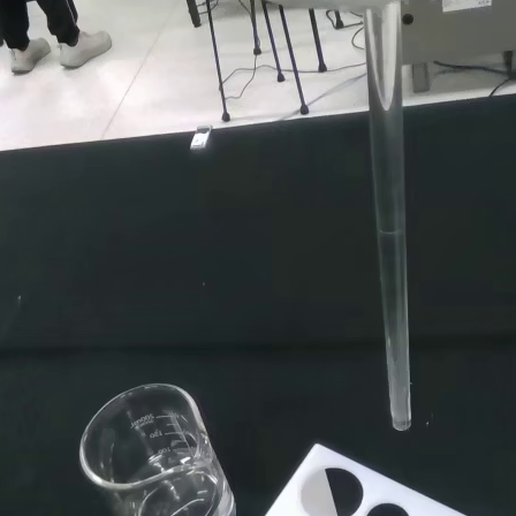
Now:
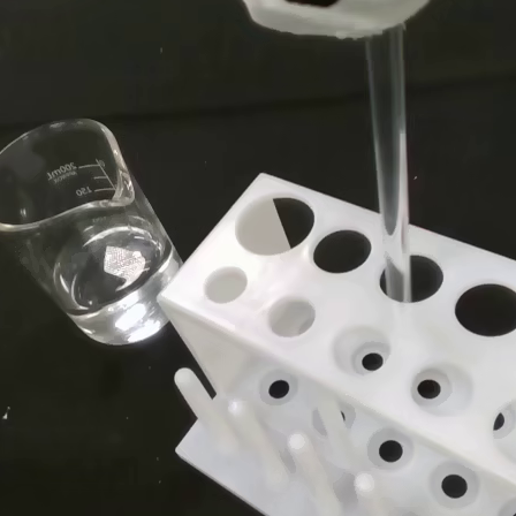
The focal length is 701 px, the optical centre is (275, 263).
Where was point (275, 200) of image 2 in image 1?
[327, 470]
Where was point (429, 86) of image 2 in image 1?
[434, 339]
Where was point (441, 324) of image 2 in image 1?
out of view
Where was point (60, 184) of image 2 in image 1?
[139, 430]
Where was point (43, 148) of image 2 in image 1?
[131, 404]
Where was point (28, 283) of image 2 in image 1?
[92, 505]
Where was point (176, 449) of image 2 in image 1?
out of view
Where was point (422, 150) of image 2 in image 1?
[431, 398]
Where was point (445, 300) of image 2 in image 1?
out of view
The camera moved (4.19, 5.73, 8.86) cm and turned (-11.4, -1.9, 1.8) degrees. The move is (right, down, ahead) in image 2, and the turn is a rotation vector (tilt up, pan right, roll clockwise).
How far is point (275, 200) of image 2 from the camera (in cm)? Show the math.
Same point in image 1: (327, 470)
Lens distortion: small
Corrected for the turn = (327, 470) rotated by (11.4, 1.9, -1.8) degrees = (352, 323)
Disparity in y = 323 - 200 = 123 px
Pixels from centre = 323 - 263 = 60 px
Depth = (focal length × move down - pixels from centre × move ahead) / disparity = (701 × 5.73 - 60 × 8.86) / 123 = (4016.73 - 531.6) / 123 = 3485.13 / 123 = 28.3 cm
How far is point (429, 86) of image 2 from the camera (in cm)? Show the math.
Same point in image 1: (434, 339)
Lens distortion: small
Corrected for the turn = (434, 339) rotated by (11.4, 1.9, -1.8) degrees = (459, 194)
Disparity in y = 194 - 86 = 108 px
Pixels from centre = 194 - 263 = -69 px
Depth = (focal length × move down - pixels from centre × move ahead) / disparity = (701 × 5.73 - (-69) × 8.86) / 108 = (4016.73 - (-611.34)) / 108 = 4628.07 / 108 = 42.9 cm
